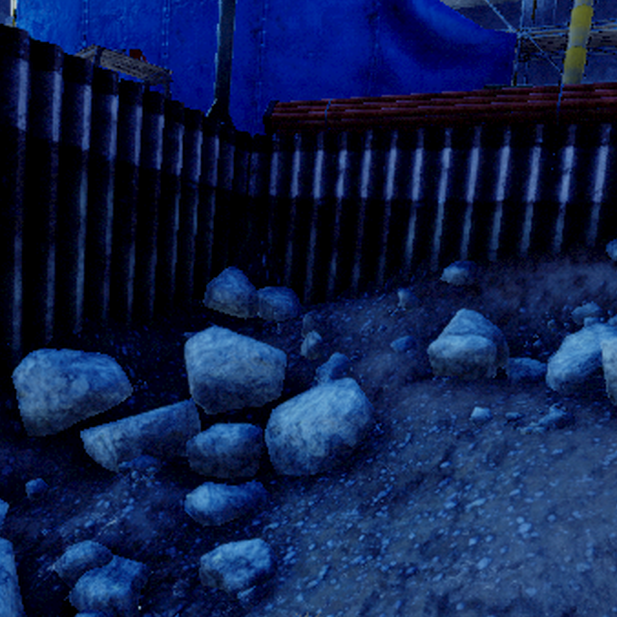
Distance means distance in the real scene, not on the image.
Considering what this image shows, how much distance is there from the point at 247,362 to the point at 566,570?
5.08 metres

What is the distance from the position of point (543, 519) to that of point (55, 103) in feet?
25.7

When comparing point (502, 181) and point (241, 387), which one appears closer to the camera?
point (241, 387)

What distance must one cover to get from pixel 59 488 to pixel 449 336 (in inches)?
203

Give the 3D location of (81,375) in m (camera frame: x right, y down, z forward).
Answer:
(-2.83, 0.85, 7.37)

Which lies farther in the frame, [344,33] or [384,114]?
[344,33]

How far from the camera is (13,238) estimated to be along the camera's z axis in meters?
7.83

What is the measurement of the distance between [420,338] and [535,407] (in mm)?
3044

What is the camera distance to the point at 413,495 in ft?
17.7

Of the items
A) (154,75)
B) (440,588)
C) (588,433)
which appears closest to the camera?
(440,588)

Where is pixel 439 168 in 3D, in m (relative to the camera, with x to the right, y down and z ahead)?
(2.33, -2.44, 10.45)

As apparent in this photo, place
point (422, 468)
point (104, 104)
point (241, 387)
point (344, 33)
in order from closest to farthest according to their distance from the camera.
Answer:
point (422, 468) < point (241, 387) < point (104, 104) < point (344, 33)

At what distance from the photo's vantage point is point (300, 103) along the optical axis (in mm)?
12008

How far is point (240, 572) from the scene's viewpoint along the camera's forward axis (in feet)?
16.1

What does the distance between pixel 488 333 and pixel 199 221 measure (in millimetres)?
6042

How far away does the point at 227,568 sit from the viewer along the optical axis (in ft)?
16.3

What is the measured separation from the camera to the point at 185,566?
5.36 m

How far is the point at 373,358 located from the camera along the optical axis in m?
8.54

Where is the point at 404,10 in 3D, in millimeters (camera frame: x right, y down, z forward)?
(2726, -8332, 16884)

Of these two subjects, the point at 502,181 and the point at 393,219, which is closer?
the point at 502,181

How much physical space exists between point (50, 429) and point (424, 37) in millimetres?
14471

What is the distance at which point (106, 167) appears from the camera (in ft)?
29.8

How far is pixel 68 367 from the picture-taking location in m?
7.40
